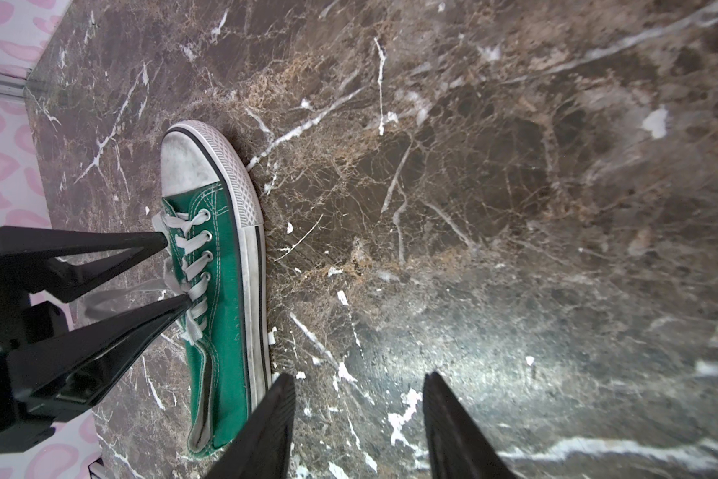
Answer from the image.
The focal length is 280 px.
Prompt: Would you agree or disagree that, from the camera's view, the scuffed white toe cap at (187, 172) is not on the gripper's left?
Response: disagree

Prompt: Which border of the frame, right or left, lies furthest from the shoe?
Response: right

